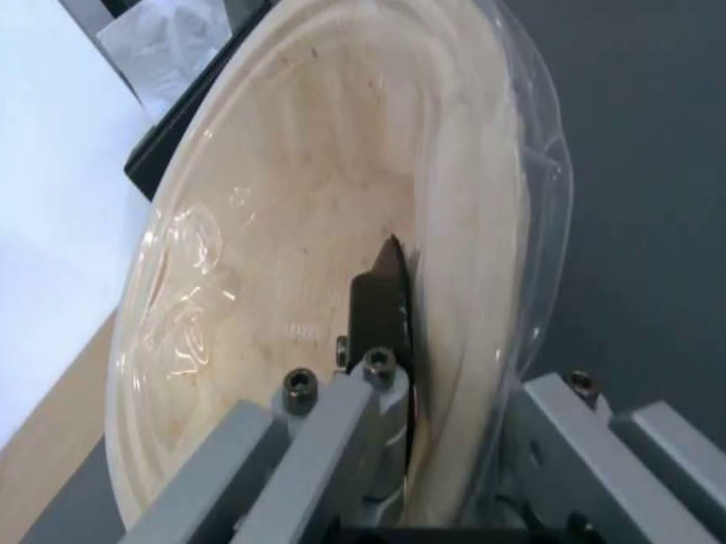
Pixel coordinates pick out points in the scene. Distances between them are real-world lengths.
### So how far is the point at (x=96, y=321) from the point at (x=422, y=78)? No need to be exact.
59 centimeters.

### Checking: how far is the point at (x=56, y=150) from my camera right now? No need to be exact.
50 centimeters.

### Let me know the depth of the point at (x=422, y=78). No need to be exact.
13 centimeters.

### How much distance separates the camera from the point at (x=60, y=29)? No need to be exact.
47 centimeters.

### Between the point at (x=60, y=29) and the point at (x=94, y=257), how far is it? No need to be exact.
21 centimeters.

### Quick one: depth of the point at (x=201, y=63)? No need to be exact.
43 centimeters.

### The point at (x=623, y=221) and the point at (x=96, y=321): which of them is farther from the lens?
The point at (x=96, y=321).

